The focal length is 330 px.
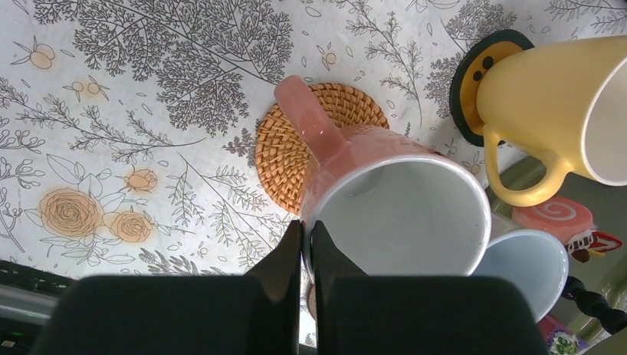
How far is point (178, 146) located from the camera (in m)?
0.234

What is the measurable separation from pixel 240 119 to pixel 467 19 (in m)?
0.183

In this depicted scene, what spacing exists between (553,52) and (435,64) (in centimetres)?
7.4

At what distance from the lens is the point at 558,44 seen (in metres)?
0.211

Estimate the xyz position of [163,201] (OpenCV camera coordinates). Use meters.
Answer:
(-0.112, 0.018, 0.246)

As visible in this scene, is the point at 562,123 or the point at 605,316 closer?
the point at 562,123

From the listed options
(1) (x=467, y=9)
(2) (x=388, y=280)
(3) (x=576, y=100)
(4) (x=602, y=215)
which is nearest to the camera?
(2) (x=388, y=280)

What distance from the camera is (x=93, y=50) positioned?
0.667 ft

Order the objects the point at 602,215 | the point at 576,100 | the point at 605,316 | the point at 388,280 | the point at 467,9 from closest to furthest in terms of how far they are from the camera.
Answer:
the point at 388,280, the point at 576,100, the point at 467,9, the point at 605,316, the point at 602,215

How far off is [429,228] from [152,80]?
19.3 centimetres

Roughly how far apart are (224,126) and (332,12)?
10.7 cm

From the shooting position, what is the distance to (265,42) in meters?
0.221

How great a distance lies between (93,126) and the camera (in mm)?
218

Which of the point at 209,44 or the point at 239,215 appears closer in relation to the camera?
the point at 209,44

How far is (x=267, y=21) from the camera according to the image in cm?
21.7

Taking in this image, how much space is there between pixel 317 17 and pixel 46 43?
16.7 cm

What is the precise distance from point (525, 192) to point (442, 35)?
0.128 m

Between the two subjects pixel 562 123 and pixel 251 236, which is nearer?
pixel 562 123

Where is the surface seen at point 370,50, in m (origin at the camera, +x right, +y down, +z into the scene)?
(0.041, -0.091, 0.237)

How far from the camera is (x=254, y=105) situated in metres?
0.235

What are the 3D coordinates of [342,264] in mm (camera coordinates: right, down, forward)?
(8, 24, 92)

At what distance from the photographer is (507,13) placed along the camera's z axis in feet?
0.812

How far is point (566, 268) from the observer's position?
0.678 ft
